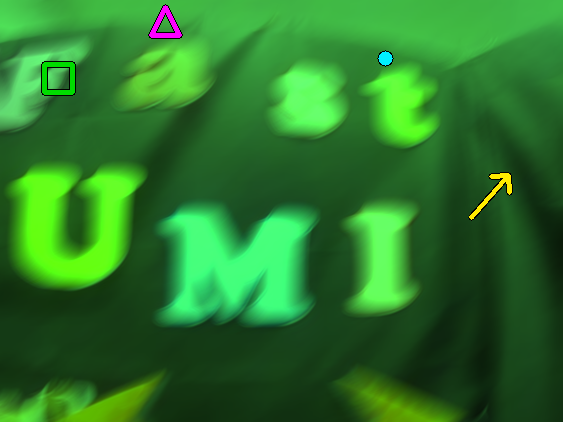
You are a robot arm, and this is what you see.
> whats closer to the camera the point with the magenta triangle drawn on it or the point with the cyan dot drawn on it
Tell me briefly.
Should be the point with the magenta triangle drawn on it.
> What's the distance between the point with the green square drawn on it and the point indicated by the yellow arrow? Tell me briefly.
The distance is about 53.6 inches.
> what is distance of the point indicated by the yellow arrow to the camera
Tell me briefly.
The camera is 34.2 inches from the point indicated by the yellow arrow.
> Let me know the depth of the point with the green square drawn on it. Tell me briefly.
The point with the green square drawn on it sits about 30.4 inches away.
